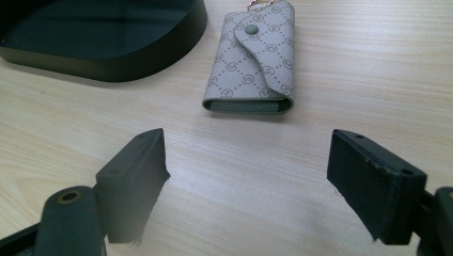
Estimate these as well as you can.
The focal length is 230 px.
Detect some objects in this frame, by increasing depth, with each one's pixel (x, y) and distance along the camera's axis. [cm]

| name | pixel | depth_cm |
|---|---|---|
| gray patterned key wallet | [252, 72] | 16.5 |
| black tray | [110, 41] | 25.6 |

